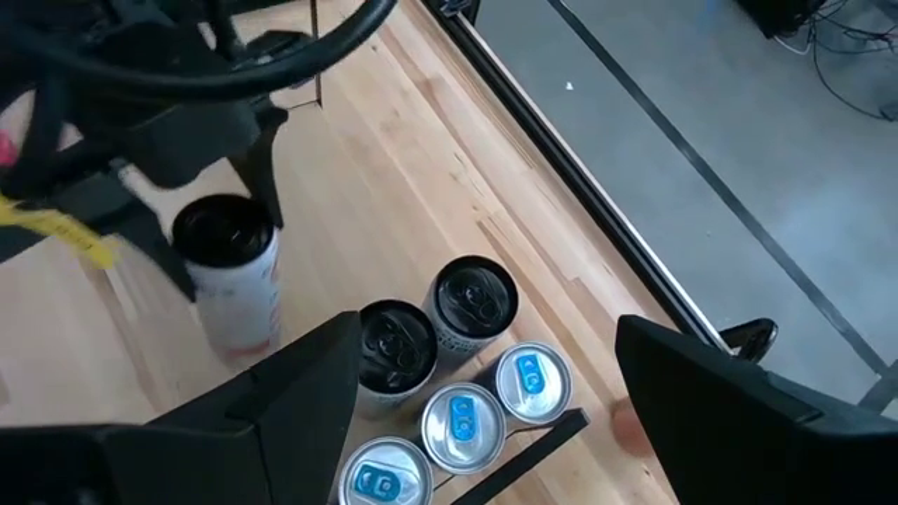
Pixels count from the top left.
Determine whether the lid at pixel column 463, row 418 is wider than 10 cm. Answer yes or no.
No.
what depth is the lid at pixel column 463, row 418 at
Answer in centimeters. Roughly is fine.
27 cm.
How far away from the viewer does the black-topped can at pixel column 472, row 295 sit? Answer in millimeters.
285 mm.
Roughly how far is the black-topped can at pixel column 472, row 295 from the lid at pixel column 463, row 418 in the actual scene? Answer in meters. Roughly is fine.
0.07 m.
